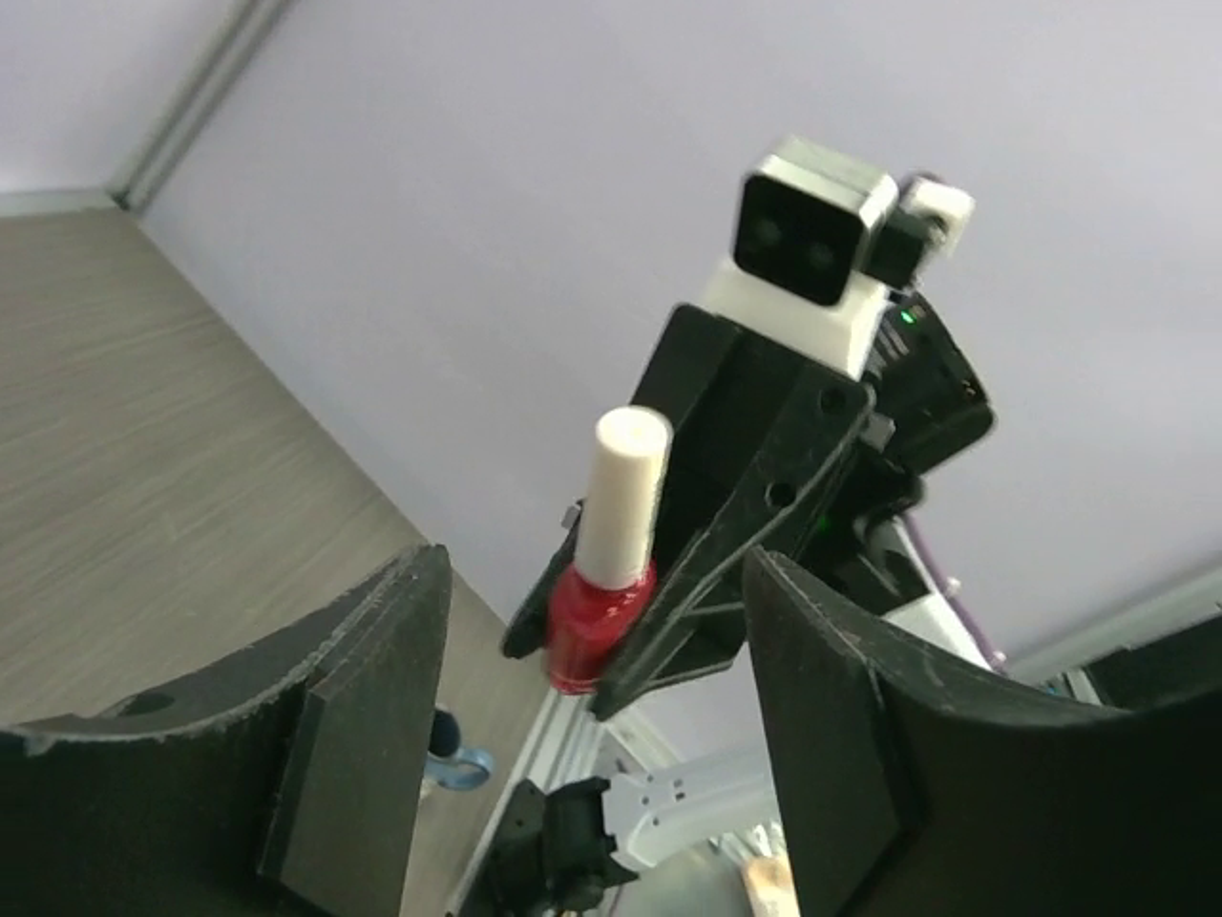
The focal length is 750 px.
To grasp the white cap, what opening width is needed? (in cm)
1.5
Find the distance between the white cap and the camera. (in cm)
15.0
